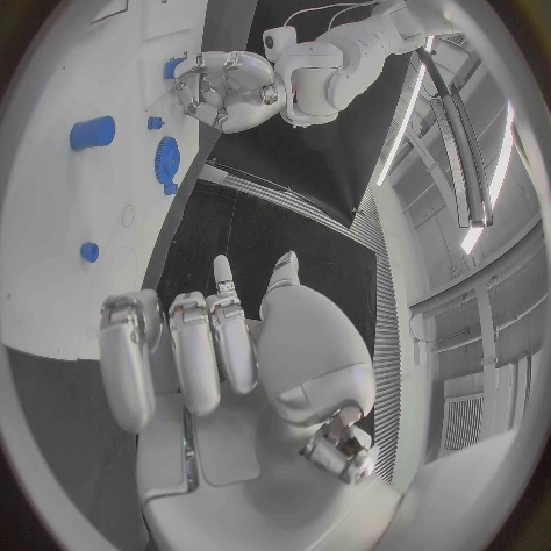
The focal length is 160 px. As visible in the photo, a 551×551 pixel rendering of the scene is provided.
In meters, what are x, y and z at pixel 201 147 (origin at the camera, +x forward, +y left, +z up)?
(0.335, 0.194, 0.273)

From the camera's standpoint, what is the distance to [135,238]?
6.51 inches

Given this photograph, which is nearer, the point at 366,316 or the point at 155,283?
the point at 155,283

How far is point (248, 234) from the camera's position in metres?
0.842

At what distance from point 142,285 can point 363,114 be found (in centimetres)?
135.2

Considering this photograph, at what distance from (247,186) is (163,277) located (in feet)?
2.333

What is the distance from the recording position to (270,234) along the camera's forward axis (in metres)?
0.890

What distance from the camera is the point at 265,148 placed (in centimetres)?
91.0

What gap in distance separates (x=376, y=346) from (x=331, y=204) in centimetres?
101.0

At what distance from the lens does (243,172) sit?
972 mm

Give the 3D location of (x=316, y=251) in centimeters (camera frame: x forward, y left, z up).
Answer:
(98.8, -26.6, 12.3)

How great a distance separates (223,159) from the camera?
2.995 feet

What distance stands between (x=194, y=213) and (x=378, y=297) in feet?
4.958

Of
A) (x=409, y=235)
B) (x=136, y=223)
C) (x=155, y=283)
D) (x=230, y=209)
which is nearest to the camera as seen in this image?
(x=136, y=223)

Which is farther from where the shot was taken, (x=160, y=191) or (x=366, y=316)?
(x=366, y=316)

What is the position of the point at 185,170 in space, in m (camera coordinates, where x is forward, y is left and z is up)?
(0.281, 0.197, 0.186)

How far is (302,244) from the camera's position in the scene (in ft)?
3.142

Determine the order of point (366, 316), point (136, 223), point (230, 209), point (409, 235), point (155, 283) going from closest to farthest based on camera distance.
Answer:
1. point (136, 223)
2. point (155, 283)
3. point (230, 209)
4. point (366, 316)
5. point (409, 235)

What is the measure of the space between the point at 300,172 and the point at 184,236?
831 mm

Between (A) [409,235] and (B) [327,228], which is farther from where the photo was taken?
(A) [409,235]

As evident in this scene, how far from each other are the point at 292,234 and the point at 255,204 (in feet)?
0.876

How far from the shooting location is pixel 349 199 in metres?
1.177

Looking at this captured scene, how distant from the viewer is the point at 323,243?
3.356ft
